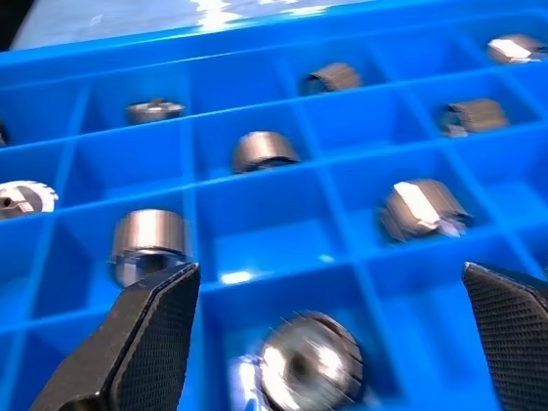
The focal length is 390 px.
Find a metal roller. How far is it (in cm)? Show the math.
Position in the image: (149, 246)
Opposite edges: (113, 250), (184, 243)
Size in pixels = √((184 − 113)² + (250 − 243)²) = 71 px
True size ≈ 2.6 cm
Depth = focal length × true size ÷ size in pixels = 390 × 2.6 ÷ 71 = 14.3 cm
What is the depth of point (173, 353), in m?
0.08
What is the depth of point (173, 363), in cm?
7.9
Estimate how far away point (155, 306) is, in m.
0.07
